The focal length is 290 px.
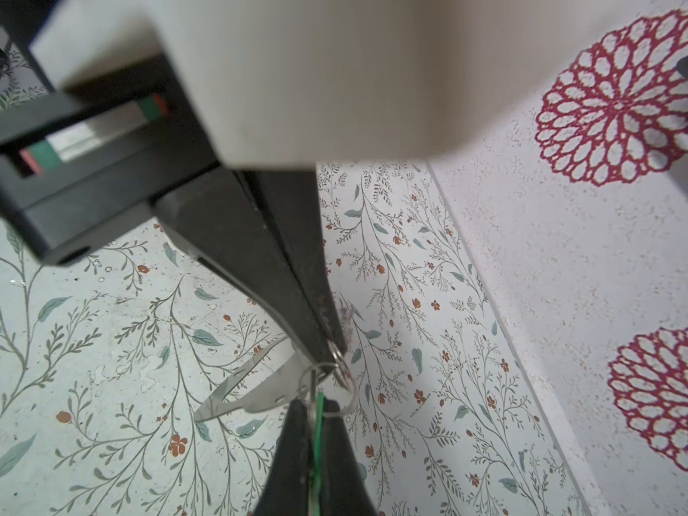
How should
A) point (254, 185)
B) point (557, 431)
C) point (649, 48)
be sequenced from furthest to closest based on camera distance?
point (557, 431), point (649, 48), point (254, 185)

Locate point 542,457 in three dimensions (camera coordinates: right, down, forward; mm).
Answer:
(284, 271, 457)

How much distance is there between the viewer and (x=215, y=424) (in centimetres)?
26.6

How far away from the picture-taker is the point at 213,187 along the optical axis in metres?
0.069

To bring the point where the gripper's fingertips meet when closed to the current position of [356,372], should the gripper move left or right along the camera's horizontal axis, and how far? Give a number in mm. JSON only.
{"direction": "right", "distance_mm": 24}

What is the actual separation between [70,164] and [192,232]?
27mm

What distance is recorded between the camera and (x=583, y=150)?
19.26 inches

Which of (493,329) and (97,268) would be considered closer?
(97,268)

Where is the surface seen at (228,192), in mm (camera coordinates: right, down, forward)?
(-30, -16, 71)

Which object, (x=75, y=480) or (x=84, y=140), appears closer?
(x=84, y=140)

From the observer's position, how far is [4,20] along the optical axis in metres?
0.062

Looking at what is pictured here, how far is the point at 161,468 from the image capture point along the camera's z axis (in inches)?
9.18

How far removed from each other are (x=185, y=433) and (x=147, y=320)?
0.348 feet

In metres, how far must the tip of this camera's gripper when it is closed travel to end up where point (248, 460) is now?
0.231

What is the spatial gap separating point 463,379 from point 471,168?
15.98 inches

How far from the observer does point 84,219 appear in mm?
56

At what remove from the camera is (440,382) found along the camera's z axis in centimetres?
42.4

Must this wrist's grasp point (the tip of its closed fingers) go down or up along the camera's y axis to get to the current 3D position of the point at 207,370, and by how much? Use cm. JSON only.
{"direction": "down", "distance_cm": 5.8}

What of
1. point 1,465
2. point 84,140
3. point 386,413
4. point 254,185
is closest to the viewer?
point 84,140

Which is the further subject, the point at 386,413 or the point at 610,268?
the point at 610,268

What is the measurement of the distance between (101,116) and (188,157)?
1.9 cm

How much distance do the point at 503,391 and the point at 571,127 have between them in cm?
40.9

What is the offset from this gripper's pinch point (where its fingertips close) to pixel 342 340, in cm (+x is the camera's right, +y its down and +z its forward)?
(1.0, -1.9, 1.5)

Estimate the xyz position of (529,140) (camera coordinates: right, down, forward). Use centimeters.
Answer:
(32.9, -19.8, 55.0)

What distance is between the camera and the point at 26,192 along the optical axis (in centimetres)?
5.1

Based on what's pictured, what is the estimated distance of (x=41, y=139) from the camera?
0.179 feet

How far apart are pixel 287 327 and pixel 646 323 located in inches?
21.67
